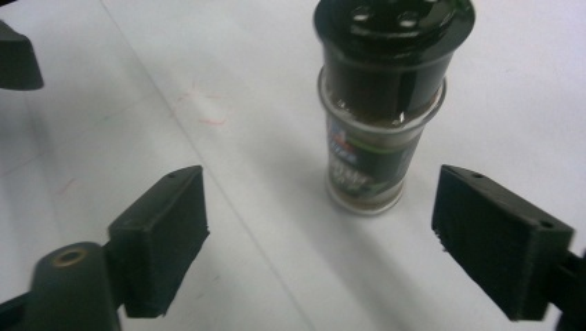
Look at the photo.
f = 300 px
how far away is point (123,54) from point (190,44)
In millimetres, please. No need to be exact. Spell it out.
Sixty millimetres.
Estimate how far from the lens point (123,54) is. In millimetres, please. No need to be exact. Spell it out.
Two hundred fifty-seven millimetres.
Point (441,134) is how far from point (97,219) in millimetres? No need to be exact. Spell it out.
Two hundred ten millimetres.
closer one? point (190,44) / point (559,65)
Point (559,65).
Measured from the camera, is point (441,134) farther than point (199,71)?
No.
need distance point (559,65) to point (172,163)
In millimetres, please. No need to be exact. Spell it out.
Two hundred fifty-five millimetres.
